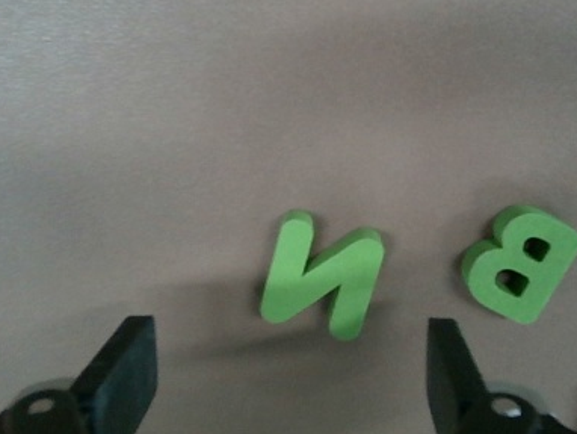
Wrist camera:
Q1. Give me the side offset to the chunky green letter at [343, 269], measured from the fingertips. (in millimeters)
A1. right by 15

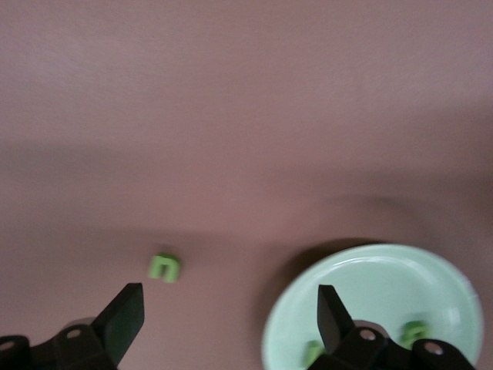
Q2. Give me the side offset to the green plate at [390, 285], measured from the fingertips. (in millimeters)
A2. right by 147

